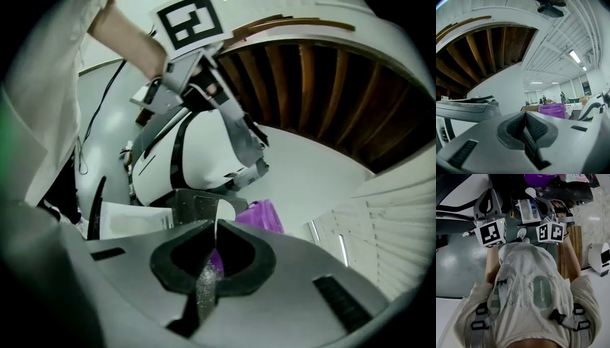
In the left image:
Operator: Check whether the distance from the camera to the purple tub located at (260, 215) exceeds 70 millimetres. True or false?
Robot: True.
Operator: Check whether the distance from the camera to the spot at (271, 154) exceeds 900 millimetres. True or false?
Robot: True.
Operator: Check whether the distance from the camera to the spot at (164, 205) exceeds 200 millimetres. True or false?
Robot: True.
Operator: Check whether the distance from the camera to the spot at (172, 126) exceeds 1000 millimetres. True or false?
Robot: False.
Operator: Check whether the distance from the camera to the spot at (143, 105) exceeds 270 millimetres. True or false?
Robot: False.
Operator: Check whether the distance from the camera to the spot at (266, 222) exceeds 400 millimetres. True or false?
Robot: False.
